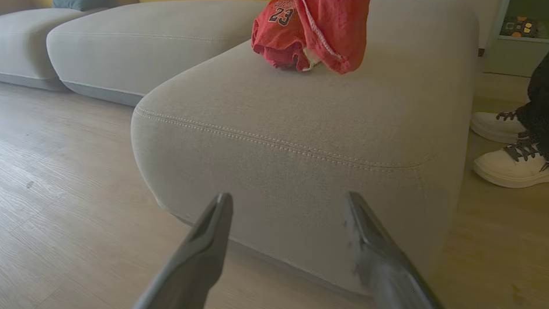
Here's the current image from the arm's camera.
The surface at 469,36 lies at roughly 26 in from the camera.
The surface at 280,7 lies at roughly 19 in from the camera.
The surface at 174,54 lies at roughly 38 in from the camera.
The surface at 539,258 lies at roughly 22 in from the camera.
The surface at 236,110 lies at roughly 17 in from the camera.
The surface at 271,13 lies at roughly 19 in from the camera.
